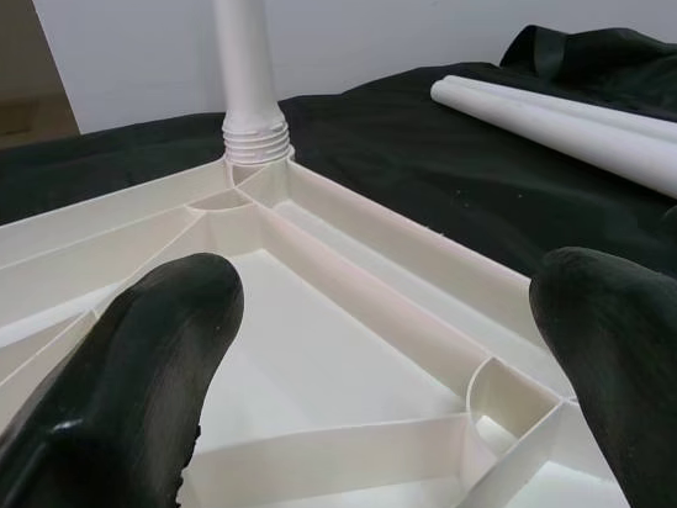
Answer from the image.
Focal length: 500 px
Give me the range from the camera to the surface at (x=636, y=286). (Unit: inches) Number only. 2.9
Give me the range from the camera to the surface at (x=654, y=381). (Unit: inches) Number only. 2.6
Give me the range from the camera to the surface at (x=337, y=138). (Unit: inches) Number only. 17.6
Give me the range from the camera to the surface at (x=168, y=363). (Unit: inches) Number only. 2.7
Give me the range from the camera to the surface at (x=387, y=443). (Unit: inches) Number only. 6.5
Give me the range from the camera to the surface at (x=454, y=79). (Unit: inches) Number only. 21.6
